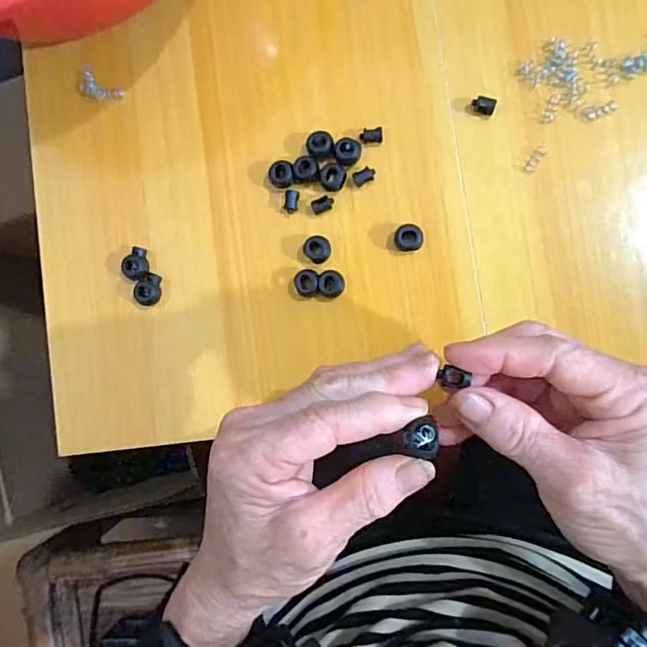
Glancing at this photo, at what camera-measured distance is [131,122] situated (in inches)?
14.68

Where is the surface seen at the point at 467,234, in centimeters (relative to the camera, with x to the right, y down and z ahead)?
(9.0, -5.6, 32.9)

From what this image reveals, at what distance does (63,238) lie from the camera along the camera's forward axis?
0.373 m

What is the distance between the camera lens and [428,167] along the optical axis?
0.336 m

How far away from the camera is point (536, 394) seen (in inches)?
9.82

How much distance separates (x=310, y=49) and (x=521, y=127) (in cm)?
14.9

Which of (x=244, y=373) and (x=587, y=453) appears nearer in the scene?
(x=587, y=453)

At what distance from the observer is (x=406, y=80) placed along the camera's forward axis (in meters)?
0.342

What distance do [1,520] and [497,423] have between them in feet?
2.403

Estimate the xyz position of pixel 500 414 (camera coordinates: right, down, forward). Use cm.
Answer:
(7.5, 3.8, 22.3)

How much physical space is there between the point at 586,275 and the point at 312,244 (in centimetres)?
16.9

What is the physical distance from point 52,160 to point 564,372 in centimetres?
36.1

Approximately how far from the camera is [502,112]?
33.0cm

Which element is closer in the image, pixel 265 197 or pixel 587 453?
pixel 587 453

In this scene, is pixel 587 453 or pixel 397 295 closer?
pixel 587 453

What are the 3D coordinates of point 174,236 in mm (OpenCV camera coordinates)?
(-103, -60, 362)

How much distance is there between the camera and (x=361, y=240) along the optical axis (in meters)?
0.341

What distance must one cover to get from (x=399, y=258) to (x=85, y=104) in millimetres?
252

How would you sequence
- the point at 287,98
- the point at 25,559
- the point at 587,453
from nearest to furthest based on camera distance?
1. the point at 587,453
2. the point at 287,98
3. the point at 25,559

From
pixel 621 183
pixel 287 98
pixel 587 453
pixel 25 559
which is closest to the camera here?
pixel 587 453

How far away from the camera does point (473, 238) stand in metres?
0.329

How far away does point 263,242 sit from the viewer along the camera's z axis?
35.1 cm

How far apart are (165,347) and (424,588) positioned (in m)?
0.232
